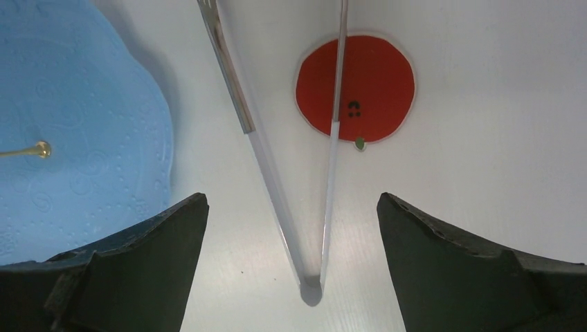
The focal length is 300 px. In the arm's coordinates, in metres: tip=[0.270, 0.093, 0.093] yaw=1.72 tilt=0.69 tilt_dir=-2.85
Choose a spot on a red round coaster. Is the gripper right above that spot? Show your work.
Red round coaster: pixel (378, 75)
Spot straight below the gripper: (307, 164)
Gap right in the picture ≈ 0.052 m
Gap up in the picture ≈ 0.067 m
Picture right, in the arm's axes = (cos(yaw), sin(yaw)) = (cos(1.72), sin(1.72)) = (-0.149, 0.989)
Picture up, in the arm's axes = (-sin(yaw), cos(yaw)) = (-0.989, -0.149)
Move = gap right × picture right + gap up × picture up = 0.052 × (-0.149, 0.989) + 0.067 × (-0.989, -0.149) = (-0.074, 0.041) m
Goal = tip + move = (0.270, 0.093) + (-0.074, 0.041) = (0.196, 0.134) m
Length of the move = √((-0.074)² + 0.041²) = 0.085 m
Lined up (within 0.02 m)? 0.085 ≥ 0.02, so no
